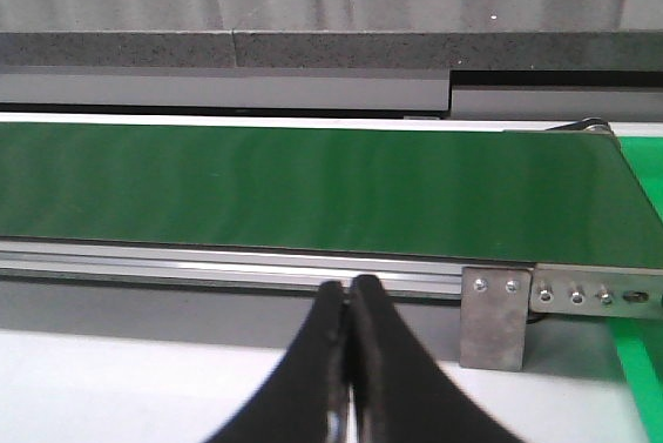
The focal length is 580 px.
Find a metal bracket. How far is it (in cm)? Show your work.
Position in the image: (494, 292)
Endpoints: (461, 317), (526, 320)
Apparent span = sqrt((526 - 461)^2 + (320 - 317)^2) = 65 px
Actual span ≈ 3.3 cm
Depth = focal length * actual span / apparent span = 580 * 3.3 / 65 = 29.4 cm
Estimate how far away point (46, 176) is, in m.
0.392
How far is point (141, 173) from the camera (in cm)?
39.1
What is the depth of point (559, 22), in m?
0.577
